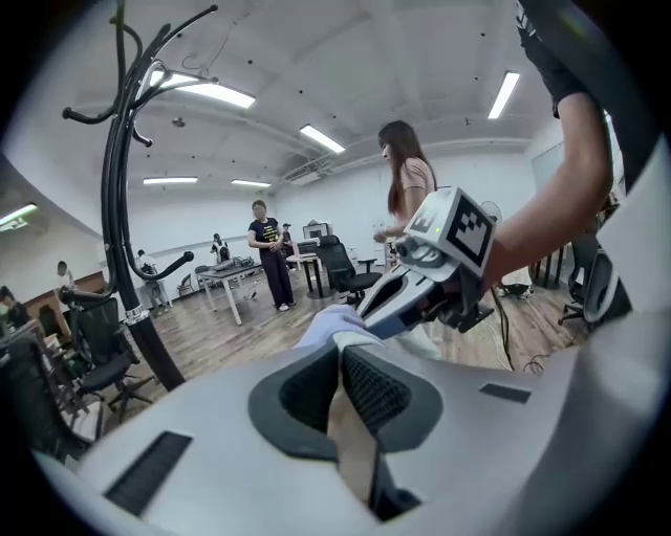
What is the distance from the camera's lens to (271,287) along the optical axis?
89.89 inches

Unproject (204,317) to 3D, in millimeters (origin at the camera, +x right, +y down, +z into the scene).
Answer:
(-2315, 896, 2247)

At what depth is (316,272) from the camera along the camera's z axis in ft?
8.403

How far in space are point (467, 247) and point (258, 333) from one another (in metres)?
2.121

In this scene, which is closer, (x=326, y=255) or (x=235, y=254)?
(x=326, y=255)

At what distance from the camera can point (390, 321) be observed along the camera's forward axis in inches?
5.58

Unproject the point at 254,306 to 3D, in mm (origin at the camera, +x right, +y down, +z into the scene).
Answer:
(-1457, 697, 2589)

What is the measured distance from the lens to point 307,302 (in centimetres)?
252.6

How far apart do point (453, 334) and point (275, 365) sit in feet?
5.755

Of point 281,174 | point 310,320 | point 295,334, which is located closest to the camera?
point 295,334

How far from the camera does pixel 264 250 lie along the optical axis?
85.16 inches

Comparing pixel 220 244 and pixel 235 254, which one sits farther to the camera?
pixel 235 254

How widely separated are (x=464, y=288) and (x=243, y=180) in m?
4.699

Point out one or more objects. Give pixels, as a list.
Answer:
- blue cloth (330, 324)

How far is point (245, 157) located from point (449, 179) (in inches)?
196.94

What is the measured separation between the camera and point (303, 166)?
3719 mm

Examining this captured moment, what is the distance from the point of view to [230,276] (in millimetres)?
1872

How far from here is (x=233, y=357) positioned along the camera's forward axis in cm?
132.1
